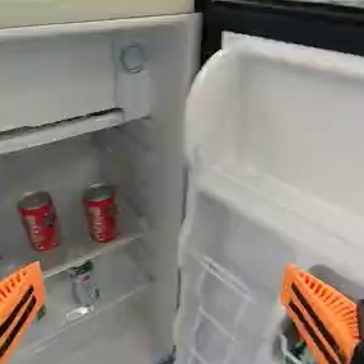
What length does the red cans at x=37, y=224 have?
111 mm
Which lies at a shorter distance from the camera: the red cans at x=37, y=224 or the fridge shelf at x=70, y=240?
the red cans
